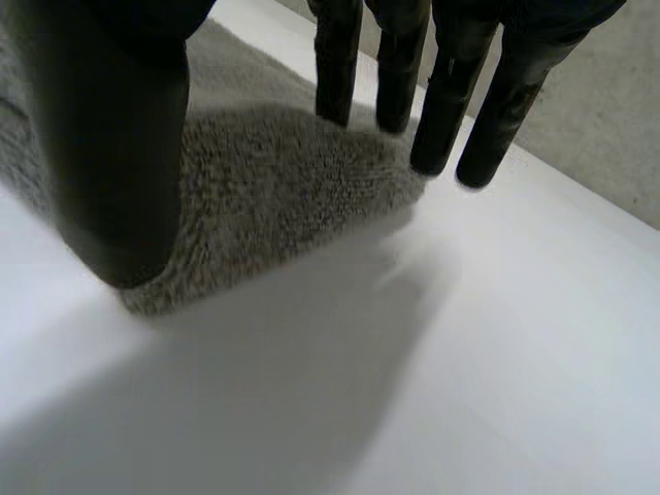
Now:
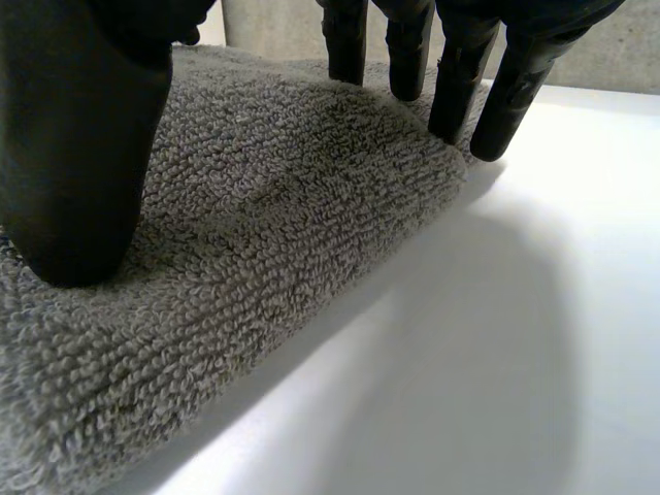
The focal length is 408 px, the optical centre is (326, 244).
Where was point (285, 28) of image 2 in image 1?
out of view
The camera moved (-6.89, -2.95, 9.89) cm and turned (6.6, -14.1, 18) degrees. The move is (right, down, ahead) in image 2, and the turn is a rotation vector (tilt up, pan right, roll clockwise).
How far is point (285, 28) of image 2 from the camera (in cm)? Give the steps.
Same point in image 1: out of view, so can't triangulate
Depth ≈ 74.3 cm
